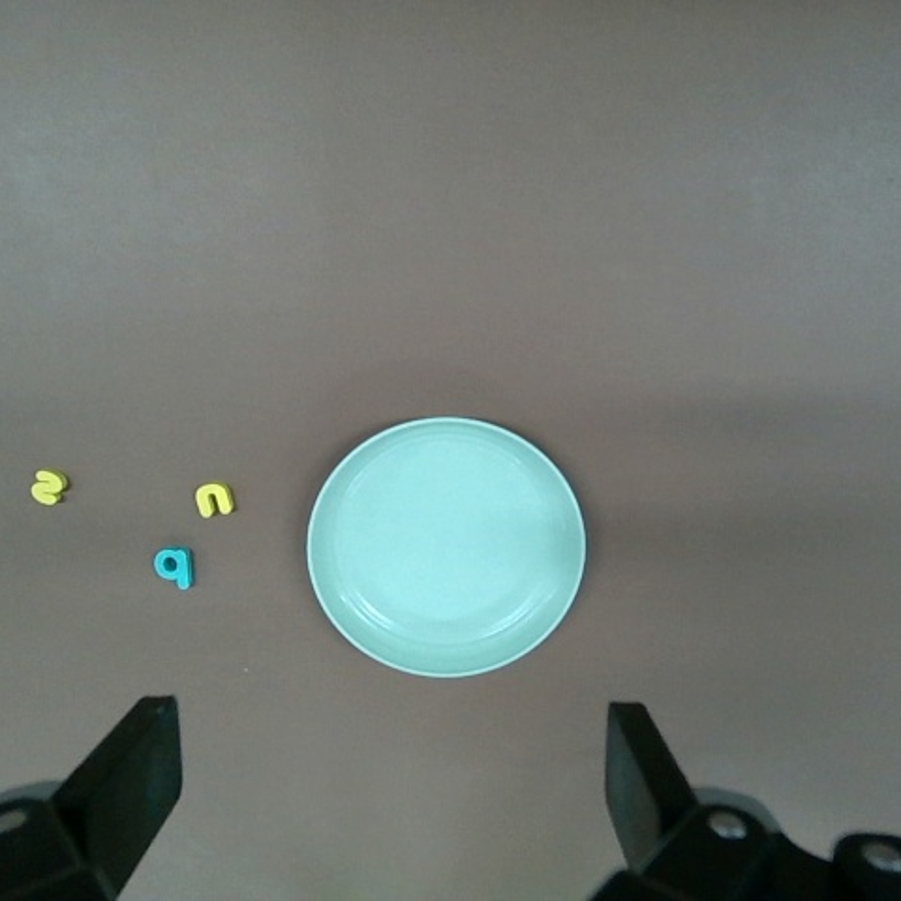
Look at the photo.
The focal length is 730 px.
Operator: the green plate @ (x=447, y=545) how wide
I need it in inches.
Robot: Around 7.8 in.
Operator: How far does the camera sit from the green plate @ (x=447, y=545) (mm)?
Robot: Around 541 mm.
